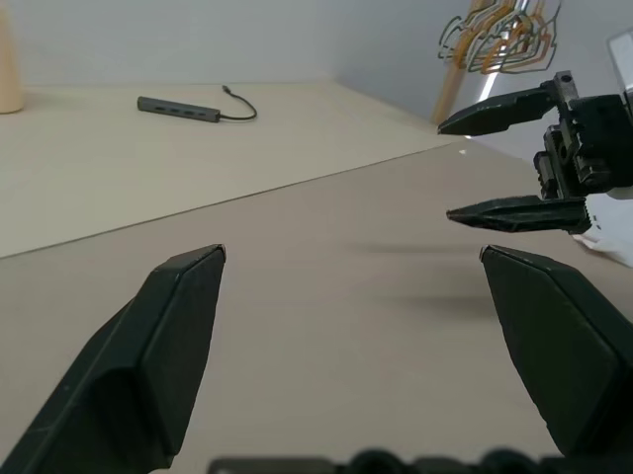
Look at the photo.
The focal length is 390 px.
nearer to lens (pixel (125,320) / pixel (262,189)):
pixel (125,320)
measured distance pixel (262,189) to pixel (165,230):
127 mm
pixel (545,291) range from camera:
78 mm
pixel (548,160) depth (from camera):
244 mm
